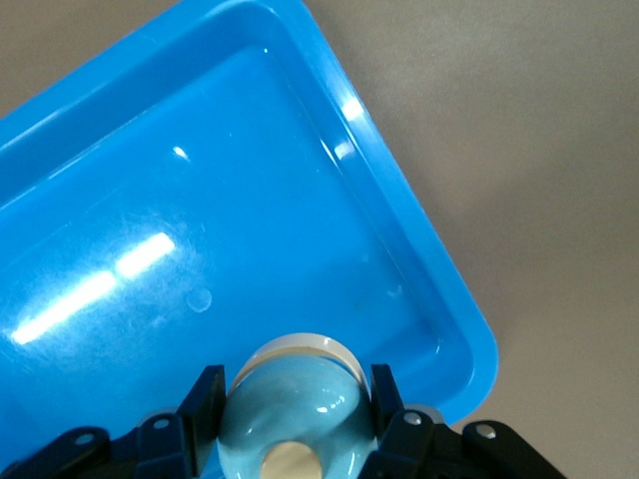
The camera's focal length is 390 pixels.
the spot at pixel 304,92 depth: 21.5 centimetres
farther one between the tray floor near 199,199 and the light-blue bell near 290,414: The tray floor
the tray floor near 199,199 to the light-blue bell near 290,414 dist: 14.6 centimetres
